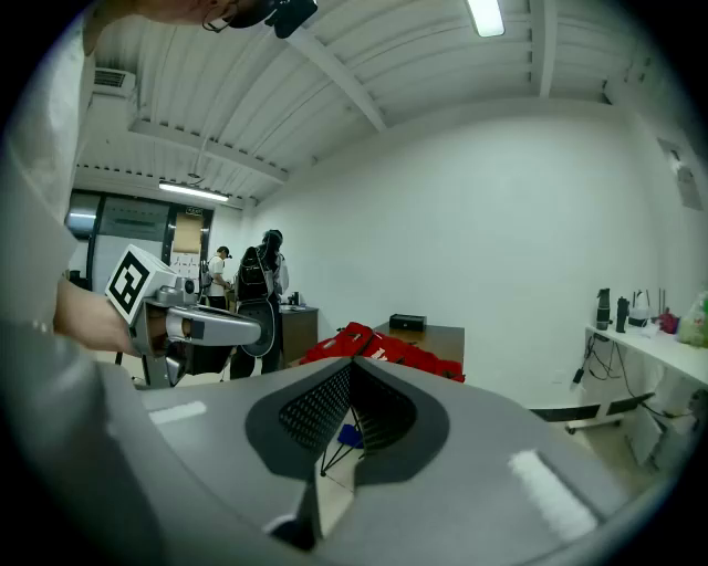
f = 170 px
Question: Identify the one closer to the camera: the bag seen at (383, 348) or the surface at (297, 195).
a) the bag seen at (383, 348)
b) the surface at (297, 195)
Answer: a

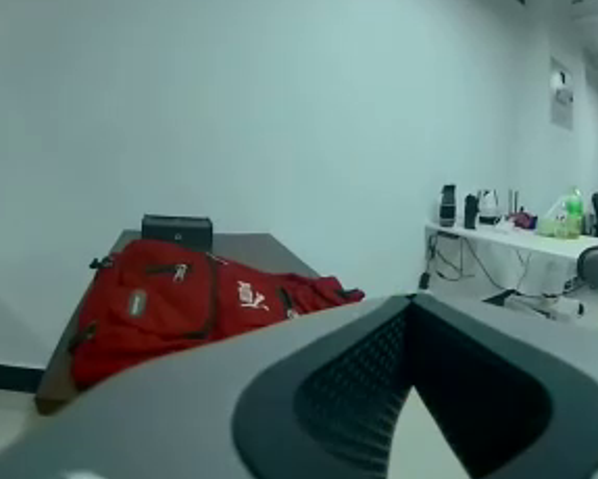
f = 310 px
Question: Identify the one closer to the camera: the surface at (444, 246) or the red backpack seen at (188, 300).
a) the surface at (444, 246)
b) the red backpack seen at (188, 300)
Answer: b

